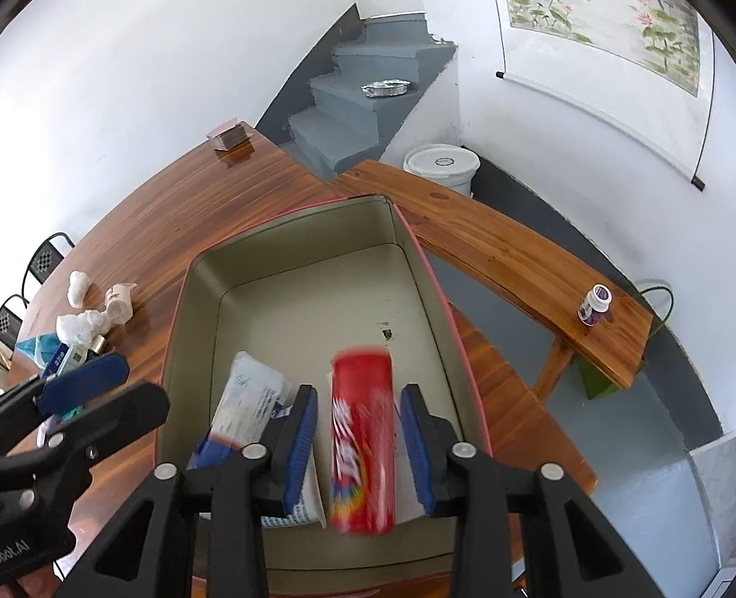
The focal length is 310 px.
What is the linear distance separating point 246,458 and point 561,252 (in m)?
0.738

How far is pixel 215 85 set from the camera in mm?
1316

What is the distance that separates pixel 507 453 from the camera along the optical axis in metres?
0.149

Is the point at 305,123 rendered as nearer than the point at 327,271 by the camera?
No

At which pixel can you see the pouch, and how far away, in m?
(249, 406), 0.158 m

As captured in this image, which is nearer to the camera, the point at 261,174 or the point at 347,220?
the point at 347,220

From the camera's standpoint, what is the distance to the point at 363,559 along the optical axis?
12.3 cm

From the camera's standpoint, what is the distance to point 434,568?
112 millimetres

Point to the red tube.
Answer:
(364, 441)

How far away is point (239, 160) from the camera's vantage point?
48.8cm

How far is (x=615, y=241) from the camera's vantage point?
2.427ft

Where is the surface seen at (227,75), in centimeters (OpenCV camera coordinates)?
(-81.7, -135.2, 130.7)

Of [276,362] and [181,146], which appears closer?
[276,362]

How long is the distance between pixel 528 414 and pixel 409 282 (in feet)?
0.426

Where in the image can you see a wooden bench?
(502,260)

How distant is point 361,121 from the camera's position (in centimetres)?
121.4

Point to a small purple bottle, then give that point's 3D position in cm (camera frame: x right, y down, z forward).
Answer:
(595, 302), at (41.5, -0.1, 44.2)

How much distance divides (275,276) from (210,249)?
0.214 feet

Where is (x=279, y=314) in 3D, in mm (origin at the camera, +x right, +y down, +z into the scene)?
(-72, 12, 241)

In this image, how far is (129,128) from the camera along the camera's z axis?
3.935 ft

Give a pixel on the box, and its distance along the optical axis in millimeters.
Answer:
[181, 304], 196 millimeters

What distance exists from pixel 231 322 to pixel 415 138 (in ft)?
4.110
